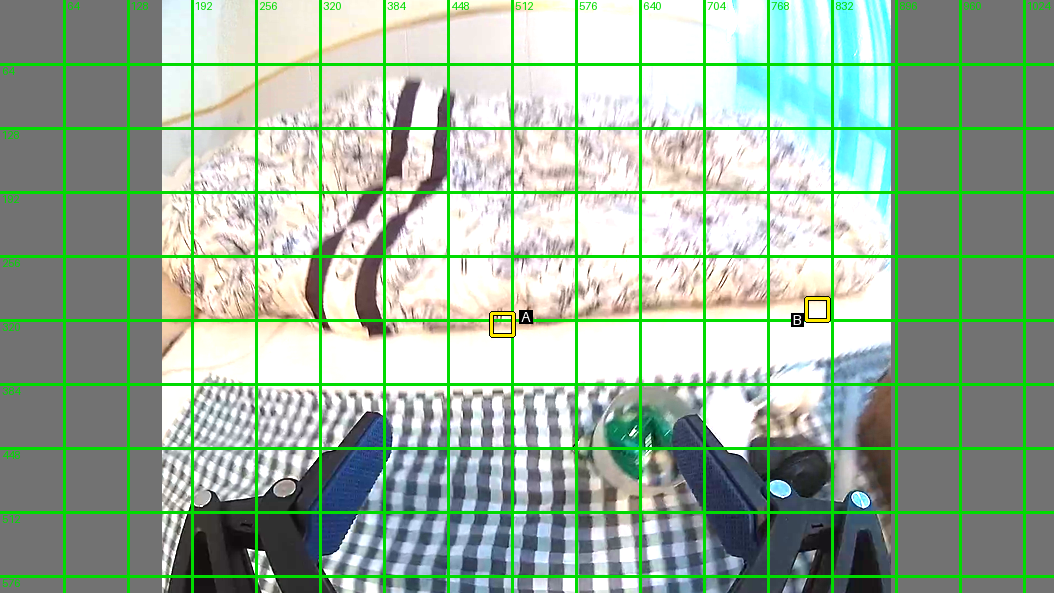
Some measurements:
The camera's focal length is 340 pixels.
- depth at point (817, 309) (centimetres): 35.8
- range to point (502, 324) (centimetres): 39.4
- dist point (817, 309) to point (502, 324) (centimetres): 44.5
